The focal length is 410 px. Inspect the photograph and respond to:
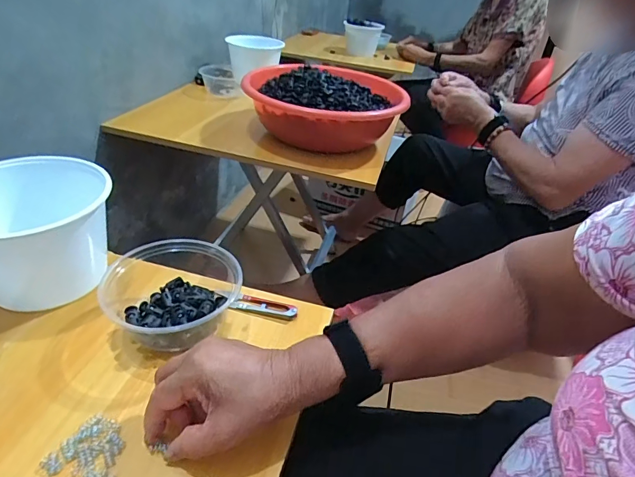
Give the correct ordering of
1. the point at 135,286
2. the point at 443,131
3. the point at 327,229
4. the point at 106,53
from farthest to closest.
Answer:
the point at 327,229
the point at 443,131
the point at 106,53
the point at 135,286

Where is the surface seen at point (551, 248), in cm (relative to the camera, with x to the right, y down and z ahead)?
(18.5, 0.8, 32.9)

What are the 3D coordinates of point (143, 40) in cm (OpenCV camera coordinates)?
(-38.3, -43.6, 90.9)

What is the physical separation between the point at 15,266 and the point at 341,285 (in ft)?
2.238

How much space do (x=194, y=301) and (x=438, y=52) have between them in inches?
61.82

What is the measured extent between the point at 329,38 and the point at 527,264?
161.5 cm

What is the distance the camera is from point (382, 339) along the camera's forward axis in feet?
1.102

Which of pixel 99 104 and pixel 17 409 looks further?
pixel 99 104

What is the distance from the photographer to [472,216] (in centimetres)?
90.8

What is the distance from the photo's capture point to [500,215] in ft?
2.889

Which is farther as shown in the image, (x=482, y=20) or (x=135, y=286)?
(x=482, y=20)

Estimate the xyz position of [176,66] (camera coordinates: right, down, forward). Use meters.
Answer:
(-0.363, -0.443, 1.065)

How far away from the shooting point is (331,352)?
13.25 inches

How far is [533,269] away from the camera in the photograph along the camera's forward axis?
0.326 meters

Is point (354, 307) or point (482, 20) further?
point (482, 20)

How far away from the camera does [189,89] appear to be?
3.536ft

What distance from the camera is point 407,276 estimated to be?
3.183 feet

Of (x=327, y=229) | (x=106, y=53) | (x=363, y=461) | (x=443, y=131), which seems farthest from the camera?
(x=327, y=229)

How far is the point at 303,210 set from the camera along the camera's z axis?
1.553 meters

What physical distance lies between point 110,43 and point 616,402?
955 mm

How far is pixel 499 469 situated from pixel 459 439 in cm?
5.6

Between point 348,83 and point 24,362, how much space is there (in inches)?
32.82

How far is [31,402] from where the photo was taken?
0.367 metres
